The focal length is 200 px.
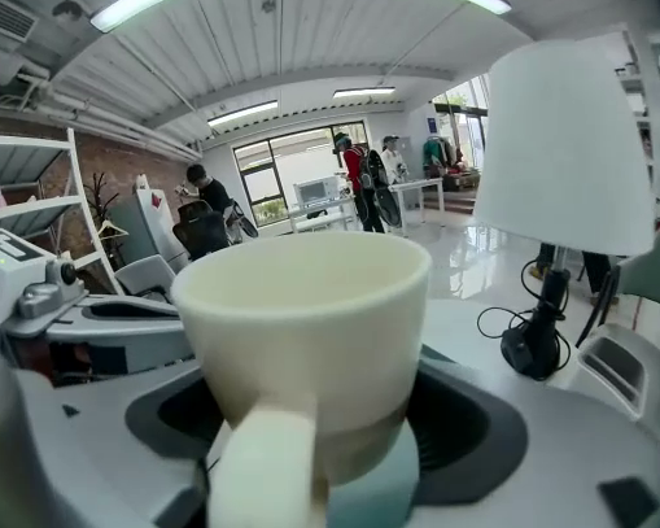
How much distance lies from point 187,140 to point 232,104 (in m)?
1.523

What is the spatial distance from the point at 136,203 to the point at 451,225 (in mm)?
4146

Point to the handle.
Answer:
(265, 505)

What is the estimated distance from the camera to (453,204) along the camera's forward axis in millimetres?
3566

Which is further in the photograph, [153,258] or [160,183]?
[160,183]

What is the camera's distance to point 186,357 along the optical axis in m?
0.113

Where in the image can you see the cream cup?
(306,310)

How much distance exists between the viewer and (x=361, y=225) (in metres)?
2.270

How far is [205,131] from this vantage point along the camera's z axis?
10.303ft

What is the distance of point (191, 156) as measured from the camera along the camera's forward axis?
329.0 centimetres

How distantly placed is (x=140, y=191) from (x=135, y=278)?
110.2 cm

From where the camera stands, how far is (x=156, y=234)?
5.241 ft

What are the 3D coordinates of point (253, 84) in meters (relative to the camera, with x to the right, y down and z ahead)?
(-1.080, -2.713, 2.188)

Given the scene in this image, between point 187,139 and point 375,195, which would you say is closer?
point 375,195

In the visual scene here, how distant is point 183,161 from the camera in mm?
3413

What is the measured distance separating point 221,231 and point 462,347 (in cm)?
192.3

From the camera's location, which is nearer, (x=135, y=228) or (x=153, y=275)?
(x=153, y=275)

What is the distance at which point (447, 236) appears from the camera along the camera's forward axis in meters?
2.514

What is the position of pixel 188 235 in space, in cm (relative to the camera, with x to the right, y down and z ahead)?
(-127.9, -26.4, 150.4)
